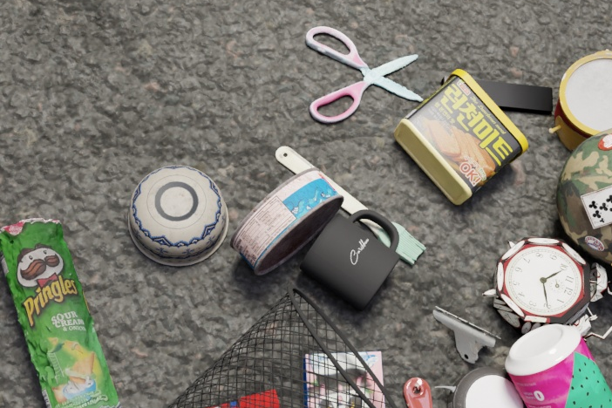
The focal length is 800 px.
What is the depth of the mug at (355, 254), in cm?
91.9
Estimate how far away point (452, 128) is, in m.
0.94
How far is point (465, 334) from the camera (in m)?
0.90
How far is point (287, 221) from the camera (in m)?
0.86
